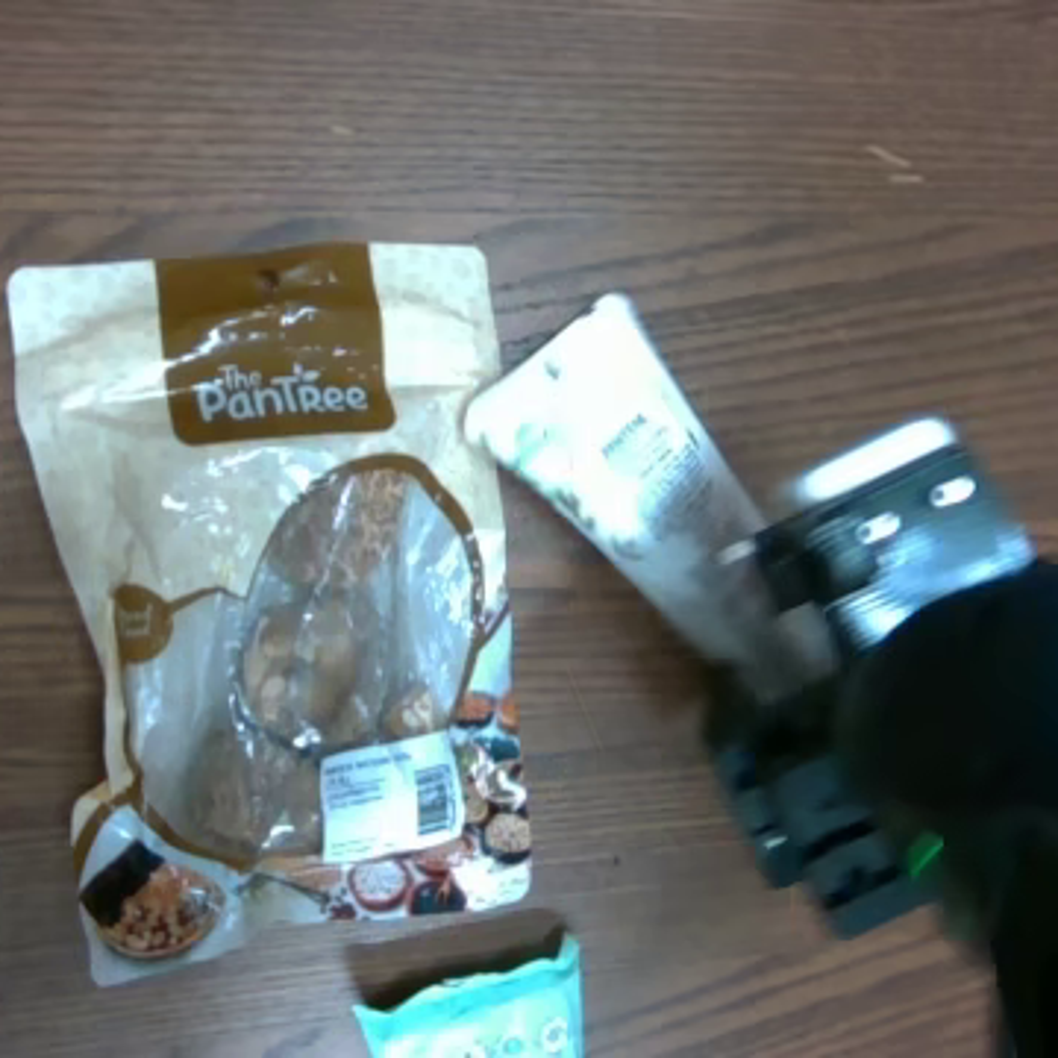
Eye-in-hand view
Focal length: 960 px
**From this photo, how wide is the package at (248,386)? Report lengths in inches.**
That'd be about 5.2in.

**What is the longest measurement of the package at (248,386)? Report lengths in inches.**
Approximately 8.5in.

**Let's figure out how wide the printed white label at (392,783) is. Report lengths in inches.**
Just about 1.8in.

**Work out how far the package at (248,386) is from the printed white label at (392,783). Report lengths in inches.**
About 5.4in.

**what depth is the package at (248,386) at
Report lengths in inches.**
Its depth is about 11.6in.

